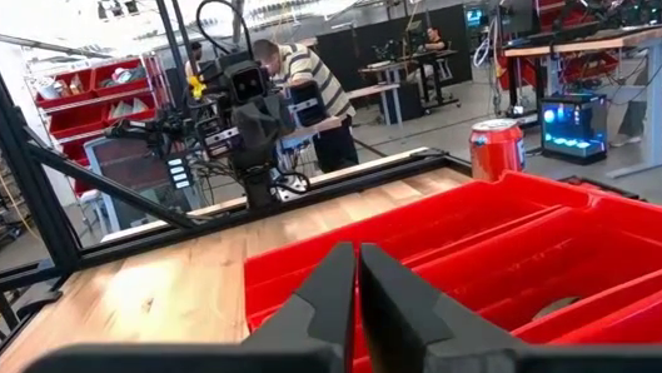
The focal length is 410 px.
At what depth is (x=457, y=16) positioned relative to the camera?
228.72 inches

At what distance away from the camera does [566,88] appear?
360.9cm

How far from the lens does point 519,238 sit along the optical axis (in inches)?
12.15

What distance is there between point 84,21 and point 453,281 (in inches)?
215.89

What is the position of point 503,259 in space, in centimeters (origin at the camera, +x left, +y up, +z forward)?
(-12.8, -5.4, 30.4)

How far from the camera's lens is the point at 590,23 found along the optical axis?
323.1 centimetres

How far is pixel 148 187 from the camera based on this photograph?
232.9cm

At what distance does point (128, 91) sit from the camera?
4382 millimetres

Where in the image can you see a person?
(294, 79)

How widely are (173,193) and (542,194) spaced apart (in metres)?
2.310

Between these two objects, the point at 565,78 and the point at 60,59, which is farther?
the point at 60,59

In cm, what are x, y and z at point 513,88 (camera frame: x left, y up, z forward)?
(-199.7, 107.6, 448.5)

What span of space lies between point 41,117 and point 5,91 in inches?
178.89

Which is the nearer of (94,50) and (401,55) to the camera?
(94,50)

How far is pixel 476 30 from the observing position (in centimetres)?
584.6

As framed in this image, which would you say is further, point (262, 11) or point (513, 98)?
point (262, 11)

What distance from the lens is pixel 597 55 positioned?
3.588m

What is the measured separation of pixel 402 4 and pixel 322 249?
5.909 metres
